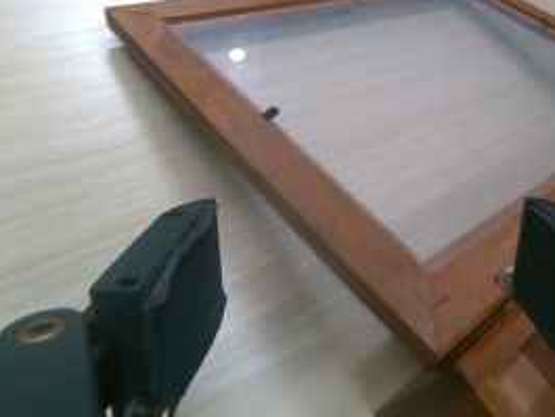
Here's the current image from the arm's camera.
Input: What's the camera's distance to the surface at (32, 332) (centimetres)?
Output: 6.6
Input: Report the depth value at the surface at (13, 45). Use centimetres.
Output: 20.0
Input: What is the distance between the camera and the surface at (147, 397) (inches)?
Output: 2.7
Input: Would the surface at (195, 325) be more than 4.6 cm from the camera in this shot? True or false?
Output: True.
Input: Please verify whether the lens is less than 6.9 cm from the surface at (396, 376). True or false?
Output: False.
